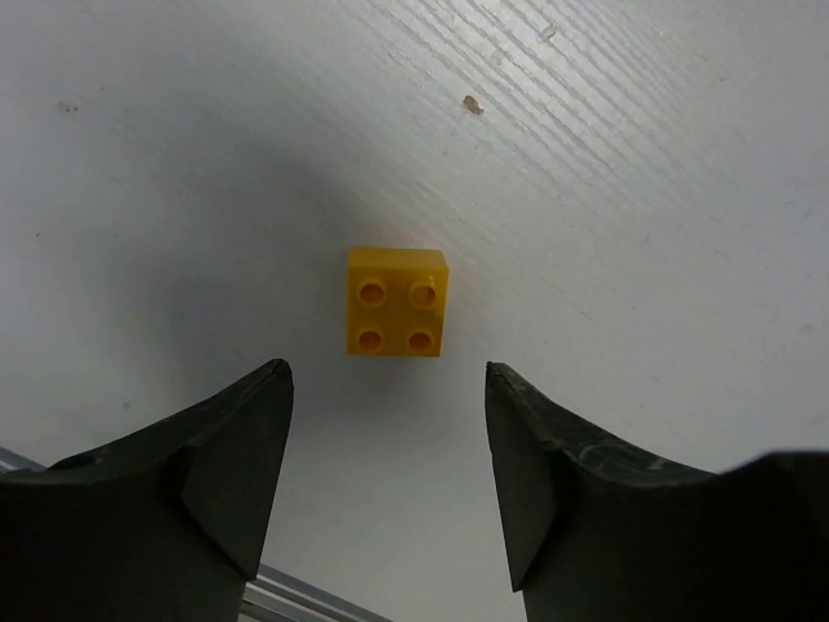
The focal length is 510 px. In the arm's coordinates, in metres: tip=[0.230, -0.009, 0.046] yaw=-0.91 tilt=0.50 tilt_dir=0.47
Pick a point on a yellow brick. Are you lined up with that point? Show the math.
Yellow brick: pixel (398, 285)
Going straight down, the gripper lands at: (383, 347)
Gap right in the picture ~ 0.005 m
Gap up in the picture ~ 0.021 m
Picture right, in the arm's axes = (cos(yaw), sin(yaw)) = (cos(-0.91), sin(-0.91)) = (0.614, -0.790)
Picture up, in the arm's axes = (-sin(yaw), cos(yaw)) = (0.790, 0.614)
Move = gap right * picture right + gap up * picture up = 0.005 * (0.614, -0.790) + 0.021 * (0.790, 0.614) = (0.020, 0.009) m
Goal = tip + move = (0.230, -0.009) + (0.020, 0.009) = (0.250, 0.000) m
Length of the move = sqrt(0.020**2 + 0.009**2) = 0.022 m
Lined up (within 0.02 m)? 0.022 >= 0.02, so no
